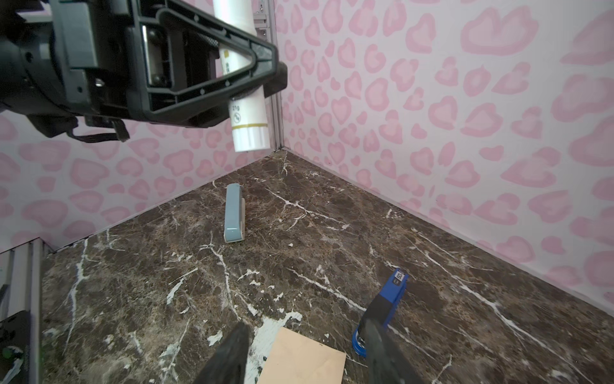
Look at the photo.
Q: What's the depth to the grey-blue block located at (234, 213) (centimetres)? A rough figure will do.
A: ~50 centimeters
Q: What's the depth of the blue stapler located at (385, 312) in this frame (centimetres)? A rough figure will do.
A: ~32 centimeters
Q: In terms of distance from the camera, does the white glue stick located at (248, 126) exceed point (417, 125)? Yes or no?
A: No
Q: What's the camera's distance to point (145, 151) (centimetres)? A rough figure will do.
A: ~61 centimeters
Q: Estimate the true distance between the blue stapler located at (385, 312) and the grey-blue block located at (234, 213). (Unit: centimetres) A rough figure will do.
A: ~36 centimeters
